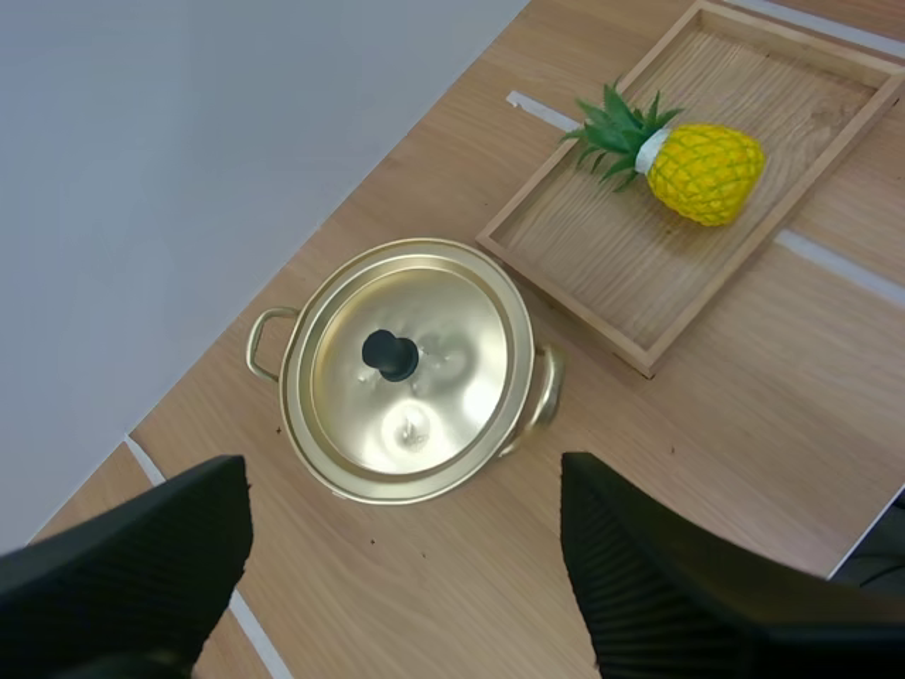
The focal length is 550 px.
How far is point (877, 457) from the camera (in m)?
0.31
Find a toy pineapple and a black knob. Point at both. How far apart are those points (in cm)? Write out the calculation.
Toy pineapple: pixel (702, 169), depth ≈ 33.4 cm
Black knob: pixel (388, 352), depth ≈ 31.4 cm
Offset in the image plane ≈ 21.9 cm
Depth offset = 33.4 - 31.4 = 2.0 cm
Total distance = sqrt(offset in the image plane^2 + depth offset^2) = sqrt(21.9^2 + 2.0^2) = 22.0 cm
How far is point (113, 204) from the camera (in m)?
0.36
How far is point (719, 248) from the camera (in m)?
0.37
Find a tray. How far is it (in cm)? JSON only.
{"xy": [637, 269], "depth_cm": 38.4}
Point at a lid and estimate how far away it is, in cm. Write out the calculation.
Location: (406, 375)
Edges: (311, 467), (504, 274)
Apparent size = sqrt((504 - 311)^2 + (467 - 274)^2) = 273 px
Real size ≈ 16.8 cm
Depth = focal length * real size / apparent size = 550 * 16.8 / 273 = 33.8 cm
